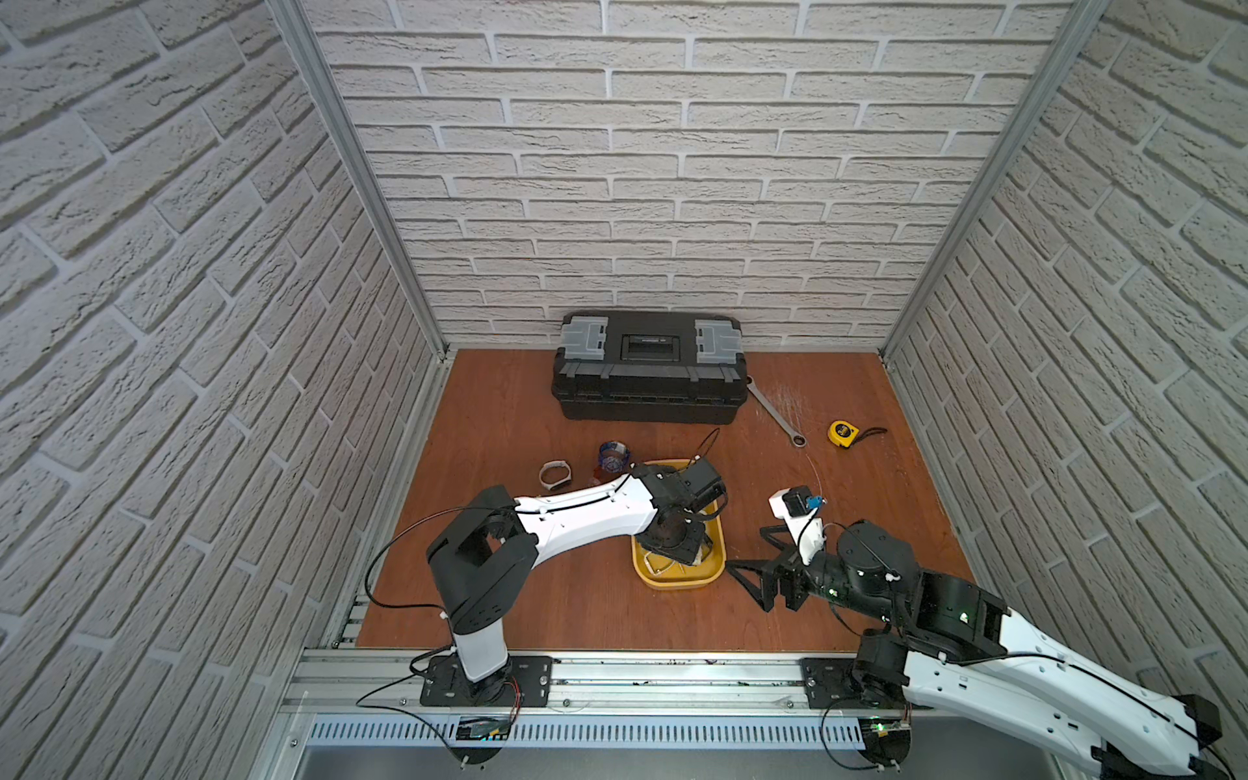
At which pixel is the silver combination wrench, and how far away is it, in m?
(798, 440), 1.054 m
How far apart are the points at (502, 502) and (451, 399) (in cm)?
73.7
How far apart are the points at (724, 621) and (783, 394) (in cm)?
54.9
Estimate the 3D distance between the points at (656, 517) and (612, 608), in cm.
33.3
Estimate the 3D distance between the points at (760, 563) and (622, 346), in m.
0.538
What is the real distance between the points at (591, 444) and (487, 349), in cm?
41.0
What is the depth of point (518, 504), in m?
0.491
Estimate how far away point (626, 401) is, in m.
0.988
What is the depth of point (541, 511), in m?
0.491
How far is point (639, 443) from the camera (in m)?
1.047
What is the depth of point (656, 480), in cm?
62.6
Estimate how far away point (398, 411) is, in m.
1.081
